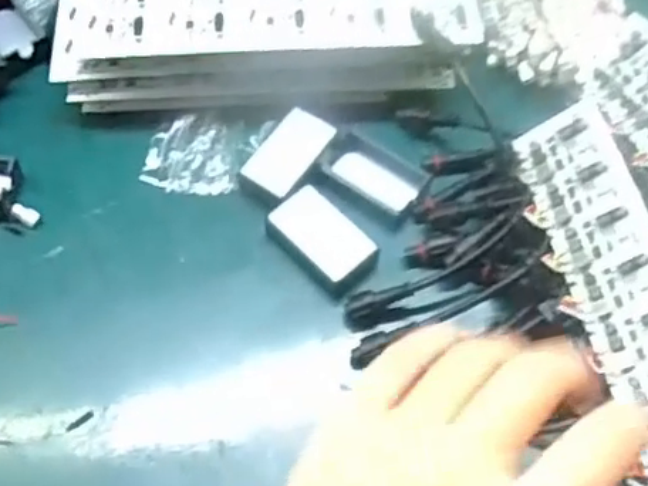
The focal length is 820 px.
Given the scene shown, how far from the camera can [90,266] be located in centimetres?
40.5

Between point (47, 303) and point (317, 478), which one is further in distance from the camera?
point (47, 303)

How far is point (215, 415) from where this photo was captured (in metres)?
0.373

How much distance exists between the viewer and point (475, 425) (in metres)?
0.245

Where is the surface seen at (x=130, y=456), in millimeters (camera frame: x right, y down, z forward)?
(-86, 94, 360)

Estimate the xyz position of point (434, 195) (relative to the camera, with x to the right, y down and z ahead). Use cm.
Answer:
(5.5, -2.4, 41.3)

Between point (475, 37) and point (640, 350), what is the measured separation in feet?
0.571

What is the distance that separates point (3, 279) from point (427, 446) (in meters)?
0.248

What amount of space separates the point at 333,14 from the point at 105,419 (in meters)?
0.228

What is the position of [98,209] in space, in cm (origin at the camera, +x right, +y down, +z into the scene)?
(-11.6, -1.7, 42.1)

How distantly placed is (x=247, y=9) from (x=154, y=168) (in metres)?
0.096

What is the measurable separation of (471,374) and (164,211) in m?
0.217

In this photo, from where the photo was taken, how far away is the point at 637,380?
0.328 meters

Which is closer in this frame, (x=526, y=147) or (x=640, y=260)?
(x=640, y=260)

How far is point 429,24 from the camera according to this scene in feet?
1.346

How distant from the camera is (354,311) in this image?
38.5 centimetres

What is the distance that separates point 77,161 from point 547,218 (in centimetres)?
24.3

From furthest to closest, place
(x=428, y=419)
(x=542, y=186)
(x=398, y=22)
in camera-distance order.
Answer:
1. (x=398, y=22)
2. (x=542, y=186)
3. (x=428, y=419)

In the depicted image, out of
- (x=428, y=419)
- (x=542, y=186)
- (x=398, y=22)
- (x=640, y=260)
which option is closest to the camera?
(x=428, y=419)

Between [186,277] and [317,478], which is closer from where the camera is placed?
[317,478]

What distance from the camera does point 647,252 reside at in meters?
0.342

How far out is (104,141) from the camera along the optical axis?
1.453 feet

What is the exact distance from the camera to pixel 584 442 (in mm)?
240
